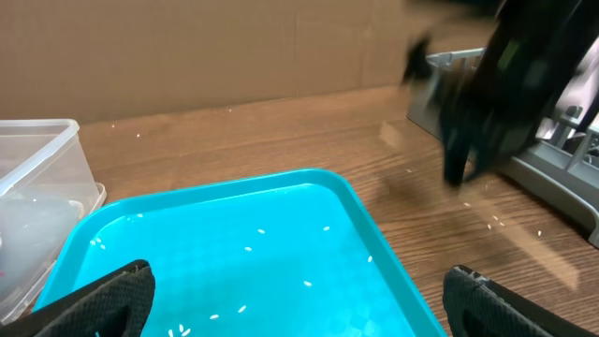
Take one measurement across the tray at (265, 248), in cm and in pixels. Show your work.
True size ≈ 30.0 cm
Edge pixels: (60, 254), (392, 252)
Size in the image = √((392 - 60)² + (254 - 252)²) = 332 px
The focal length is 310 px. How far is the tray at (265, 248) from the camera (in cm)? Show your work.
Distance = focal length · true size / size in the image = 310 · 30.0 / 332 = 28.0 cm
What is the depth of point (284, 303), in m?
0.253
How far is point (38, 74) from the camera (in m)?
0.489
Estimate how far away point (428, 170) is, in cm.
40.6
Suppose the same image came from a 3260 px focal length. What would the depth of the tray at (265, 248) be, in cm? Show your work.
Distance = focal length · true size / size in the image = 3260 · 30.0 / 332 = 294.6 cm
